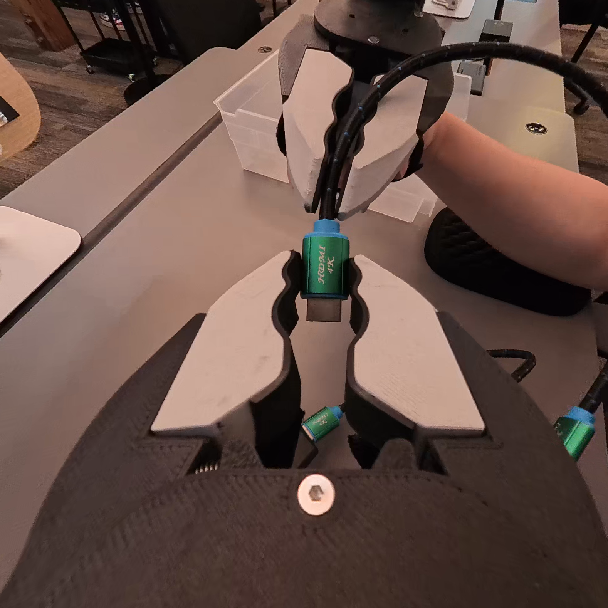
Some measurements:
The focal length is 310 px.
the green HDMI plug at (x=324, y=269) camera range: 12.3 centimeters
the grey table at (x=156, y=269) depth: 37.9 centimeters
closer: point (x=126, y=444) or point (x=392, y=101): Point (x=126, y=444)
